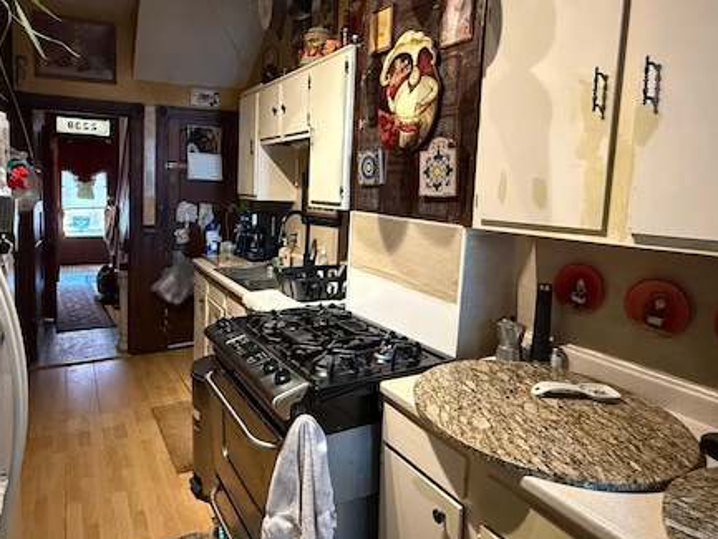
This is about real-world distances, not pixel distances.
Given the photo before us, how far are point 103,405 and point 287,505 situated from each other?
7.46 ft

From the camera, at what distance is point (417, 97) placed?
174cm

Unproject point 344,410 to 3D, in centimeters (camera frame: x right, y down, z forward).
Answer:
(-6, 42, 146)

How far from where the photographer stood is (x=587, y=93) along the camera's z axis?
4.02 ft

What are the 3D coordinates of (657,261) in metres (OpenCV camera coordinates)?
(0.80, -0.03, 1.40)

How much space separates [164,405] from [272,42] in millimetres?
2827

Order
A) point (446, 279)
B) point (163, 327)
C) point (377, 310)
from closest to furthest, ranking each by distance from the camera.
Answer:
point (446, 279)
point (377, 310)
point (163, 327)

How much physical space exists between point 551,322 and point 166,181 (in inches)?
129

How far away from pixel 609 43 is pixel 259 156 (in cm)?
246

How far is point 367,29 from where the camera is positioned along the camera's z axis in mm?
2012

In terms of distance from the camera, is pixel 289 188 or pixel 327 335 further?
pixel 289 188

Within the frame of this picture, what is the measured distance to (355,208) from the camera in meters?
2.15

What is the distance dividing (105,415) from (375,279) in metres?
2.12

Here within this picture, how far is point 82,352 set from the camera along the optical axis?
12.9 feet

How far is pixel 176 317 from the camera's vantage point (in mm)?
4071

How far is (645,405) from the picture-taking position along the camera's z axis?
4.47 feet

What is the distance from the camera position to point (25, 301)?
131 inches

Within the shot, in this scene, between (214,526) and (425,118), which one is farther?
(214,526)

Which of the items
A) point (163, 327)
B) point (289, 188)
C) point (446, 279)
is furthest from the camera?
point (163, 327)

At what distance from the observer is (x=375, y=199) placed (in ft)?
6.61

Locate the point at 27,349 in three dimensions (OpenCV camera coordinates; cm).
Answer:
(-261, 62, 342)

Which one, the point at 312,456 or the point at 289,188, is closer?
the point at 312,456

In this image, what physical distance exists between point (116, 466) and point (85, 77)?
2894mm
